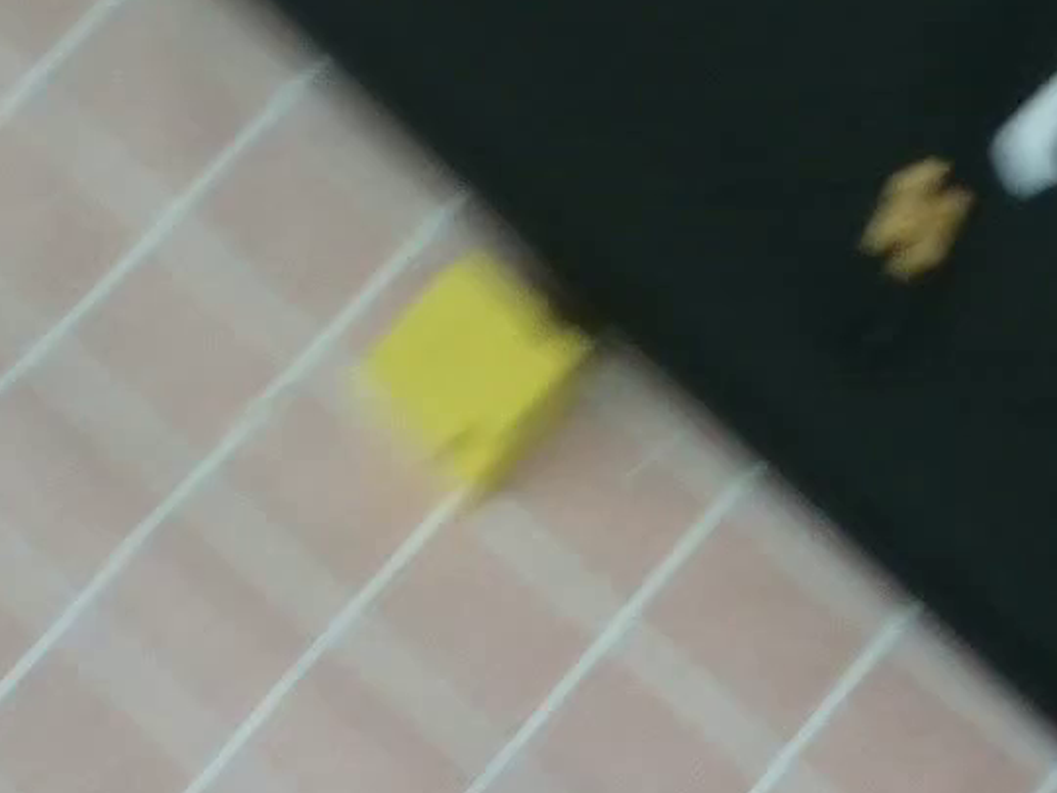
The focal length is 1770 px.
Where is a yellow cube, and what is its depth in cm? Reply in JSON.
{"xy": [474, 373], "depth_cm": 39.1}
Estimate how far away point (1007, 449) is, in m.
0.401
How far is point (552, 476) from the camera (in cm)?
40.6
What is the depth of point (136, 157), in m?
0.421
